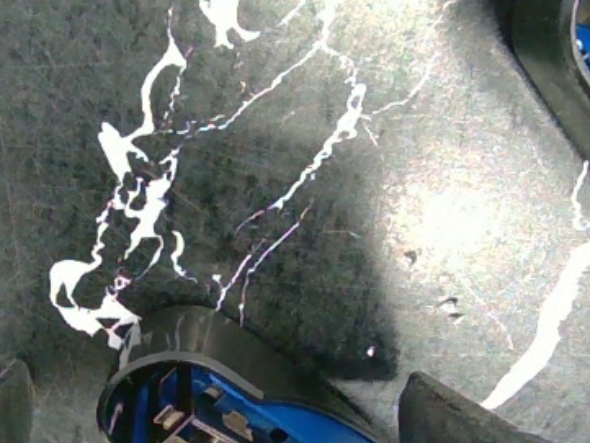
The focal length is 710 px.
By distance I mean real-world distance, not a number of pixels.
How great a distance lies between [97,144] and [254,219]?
33 mm

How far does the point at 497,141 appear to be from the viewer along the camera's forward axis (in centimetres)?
13.8

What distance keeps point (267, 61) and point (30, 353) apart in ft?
0.250

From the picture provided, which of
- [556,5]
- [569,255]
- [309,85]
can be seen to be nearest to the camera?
[556,5]

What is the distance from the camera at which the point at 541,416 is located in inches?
6.57

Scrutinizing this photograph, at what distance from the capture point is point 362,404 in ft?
0.520

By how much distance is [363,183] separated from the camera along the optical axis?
0.137 metres

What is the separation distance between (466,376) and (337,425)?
3.6 centimetres

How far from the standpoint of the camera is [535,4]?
0.115m

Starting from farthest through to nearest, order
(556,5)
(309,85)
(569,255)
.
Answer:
1. (569,255)
2. (309,85)
3. (556,5)

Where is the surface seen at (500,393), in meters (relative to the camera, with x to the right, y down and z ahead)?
(0.046, 0.039, 0.162)

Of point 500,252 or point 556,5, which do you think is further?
point 500,252

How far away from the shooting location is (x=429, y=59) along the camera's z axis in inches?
5.11

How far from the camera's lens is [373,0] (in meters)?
0.125

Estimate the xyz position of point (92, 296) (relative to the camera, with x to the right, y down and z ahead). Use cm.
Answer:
(-4.1, 1.5, 13.8)

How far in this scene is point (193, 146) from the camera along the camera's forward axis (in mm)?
129

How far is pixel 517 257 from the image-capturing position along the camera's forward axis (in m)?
0.149

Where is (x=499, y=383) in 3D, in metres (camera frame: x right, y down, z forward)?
(0.046, 0.037, 0.161)

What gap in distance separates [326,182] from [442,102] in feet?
0.082

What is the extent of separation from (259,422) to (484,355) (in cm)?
5.7

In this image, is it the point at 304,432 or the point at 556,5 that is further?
the point at 304,432

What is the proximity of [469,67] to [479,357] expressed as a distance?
63mm

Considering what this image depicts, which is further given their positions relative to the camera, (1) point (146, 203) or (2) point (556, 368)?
(2) point (556, 368)
